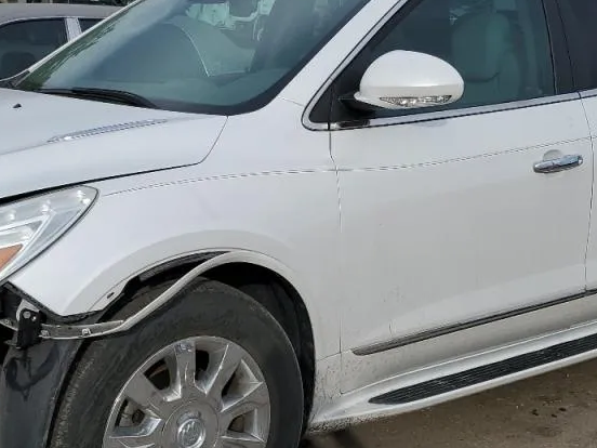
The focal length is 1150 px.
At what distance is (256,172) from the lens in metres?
3.30

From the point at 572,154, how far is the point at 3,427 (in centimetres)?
218

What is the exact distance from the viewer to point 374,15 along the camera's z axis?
146 inches

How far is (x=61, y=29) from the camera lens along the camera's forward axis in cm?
776

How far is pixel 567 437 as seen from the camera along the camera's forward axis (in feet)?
14.4

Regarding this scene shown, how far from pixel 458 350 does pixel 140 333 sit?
4.24ft

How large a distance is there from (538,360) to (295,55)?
1.42m

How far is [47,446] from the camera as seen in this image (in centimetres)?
292

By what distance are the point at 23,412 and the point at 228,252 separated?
0.70 metres

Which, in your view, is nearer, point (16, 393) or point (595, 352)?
point (16, 393)

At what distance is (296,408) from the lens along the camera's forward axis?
11.2 ft

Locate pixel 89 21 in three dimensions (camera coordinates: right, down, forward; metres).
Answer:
(-1.45, -1.41, 7.94)

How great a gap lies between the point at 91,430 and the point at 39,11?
210 inches

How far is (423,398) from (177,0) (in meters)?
1.81

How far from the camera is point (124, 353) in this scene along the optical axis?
9.80ft

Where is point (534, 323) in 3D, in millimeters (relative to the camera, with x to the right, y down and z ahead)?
(836, 351, 4067)

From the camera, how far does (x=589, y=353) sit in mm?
4293

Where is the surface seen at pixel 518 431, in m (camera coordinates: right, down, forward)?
(0.85, 0.80, 4.45)

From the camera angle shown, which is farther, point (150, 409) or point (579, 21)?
point (579, 21)

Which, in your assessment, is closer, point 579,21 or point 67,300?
point 67,300

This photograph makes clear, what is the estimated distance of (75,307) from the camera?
9.47 feet
